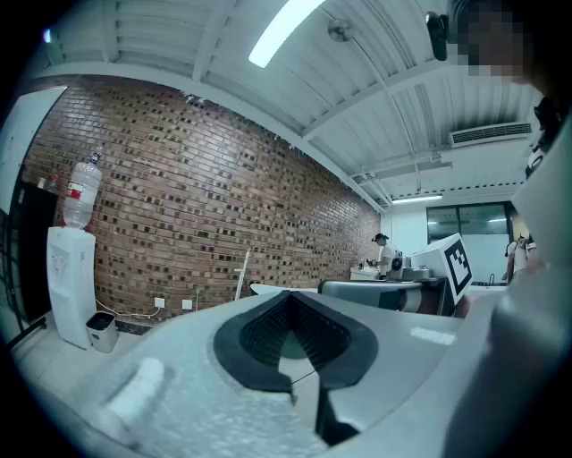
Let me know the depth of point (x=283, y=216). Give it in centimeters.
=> 159.1 cm
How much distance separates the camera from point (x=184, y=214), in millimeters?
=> 985 mm
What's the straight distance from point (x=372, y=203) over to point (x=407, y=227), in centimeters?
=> 133.5 cm
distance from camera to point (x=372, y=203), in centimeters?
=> 319.3 cm
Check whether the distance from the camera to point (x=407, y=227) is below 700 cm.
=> yes
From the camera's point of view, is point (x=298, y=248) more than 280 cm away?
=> no
